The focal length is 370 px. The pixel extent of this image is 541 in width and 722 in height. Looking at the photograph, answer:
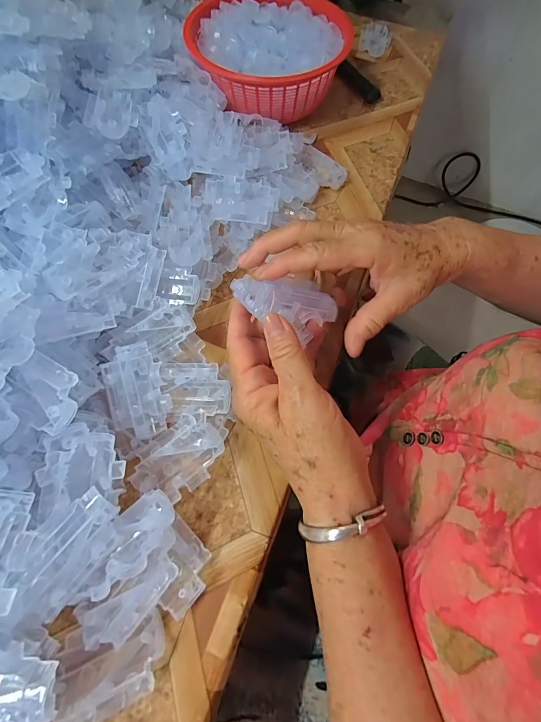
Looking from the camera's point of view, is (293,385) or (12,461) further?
(12,461)

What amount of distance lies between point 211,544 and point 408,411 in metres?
0.198

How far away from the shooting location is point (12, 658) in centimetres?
21.6

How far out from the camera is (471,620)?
8.36 inches

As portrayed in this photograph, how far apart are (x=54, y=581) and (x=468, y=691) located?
218 mm

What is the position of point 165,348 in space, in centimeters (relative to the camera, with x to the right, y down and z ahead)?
(-8.4, -1.6, 30.0)

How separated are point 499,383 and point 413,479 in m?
0.099

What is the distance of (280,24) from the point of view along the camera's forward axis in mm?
385

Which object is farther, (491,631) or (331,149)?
(331,149)

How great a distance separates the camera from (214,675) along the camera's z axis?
267 millimetres

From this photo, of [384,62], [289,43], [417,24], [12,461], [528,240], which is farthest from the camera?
[417,24]

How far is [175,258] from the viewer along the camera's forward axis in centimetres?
29.5

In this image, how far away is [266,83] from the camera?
0.336 meters

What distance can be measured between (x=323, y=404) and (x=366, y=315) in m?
0.082

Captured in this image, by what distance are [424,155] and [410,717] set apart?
1414mm

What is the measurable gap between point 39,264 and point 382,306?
0.253 m

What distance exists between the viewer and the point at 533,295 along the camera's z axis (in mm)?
314

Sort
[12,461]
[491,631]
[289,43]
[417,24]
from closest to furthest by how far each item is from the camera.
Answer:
[491,631] → [12,461] → [289,43] → [417,24]

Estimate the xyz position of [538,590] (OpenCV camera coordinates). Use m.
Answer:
(0.131, 0.107, 0.199)

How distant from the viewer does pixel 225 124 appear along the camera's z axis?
0.340 m

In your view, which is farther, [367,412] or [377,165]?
[367,412]

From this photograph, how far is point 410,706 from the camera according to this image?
22.3cm

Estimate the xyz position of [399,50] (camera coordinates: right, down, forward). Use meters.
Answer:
(0.193, -0.467, 0.469)
